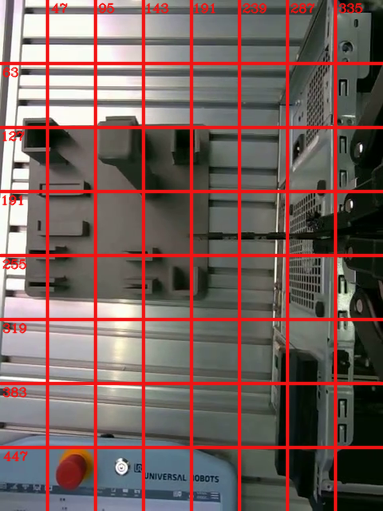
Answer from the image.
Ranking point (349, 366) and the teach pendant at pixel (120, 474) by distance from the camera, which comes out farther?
The teach pendant at pixel (120, 474)
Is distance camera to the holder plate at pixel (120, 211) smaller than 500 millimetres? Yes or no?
Yes
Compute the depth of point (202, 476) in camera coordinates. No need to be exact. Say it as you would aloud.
Three hundred twenty-seven millimetres
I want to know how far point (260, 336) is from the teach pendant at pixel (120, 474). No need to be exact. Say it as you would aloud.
Two hundred eleven millimetres
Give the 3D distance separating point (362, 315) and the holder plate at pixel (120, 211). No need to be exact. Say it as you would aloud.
Three hundred thirteen millimetres
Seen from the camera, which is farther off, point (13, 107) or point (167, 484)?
Point (13, 107)
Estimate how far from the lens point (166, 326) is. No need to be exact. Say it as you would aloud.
Three hundred sixty-nine millimetres
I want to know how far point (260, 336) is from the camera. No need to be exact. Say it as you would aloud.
Three hundred sixty-two millimetres
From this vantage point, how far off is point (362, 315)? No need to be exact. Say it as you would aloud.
One hundred four millimetres
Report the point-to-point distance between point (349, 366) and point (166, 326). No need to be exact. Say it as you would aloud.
Two hundred nineteen millimetres
